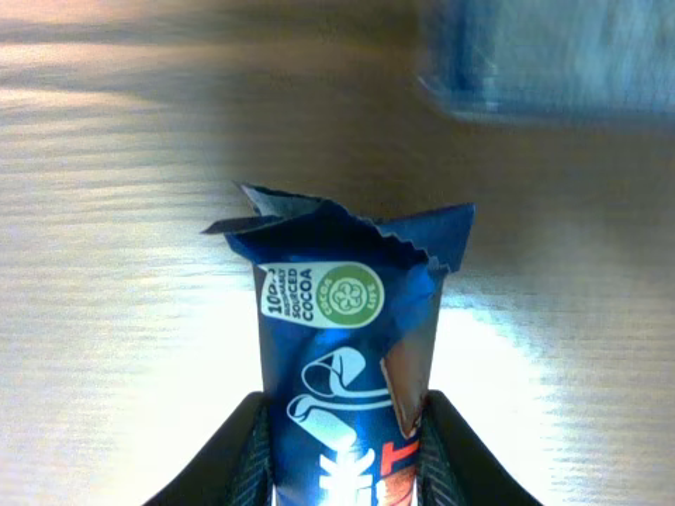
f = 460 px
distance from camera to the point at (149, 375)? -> Around 12.9cm.
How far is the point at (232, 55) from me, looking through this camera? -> The point at (232, 55) sits about 9.3cm away.
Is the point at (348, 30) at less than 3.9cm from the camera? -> Nope.
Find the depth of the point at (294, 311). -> Its depth is about 7.3cm.
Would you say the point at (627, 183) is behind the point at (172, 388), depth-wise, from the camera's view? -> Nope.
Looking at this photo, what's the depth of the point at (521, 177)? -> The camera is 9.6cm from the point at (521, 177).
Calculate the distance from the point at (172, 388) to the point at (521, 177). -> I'd say 10.7cm.
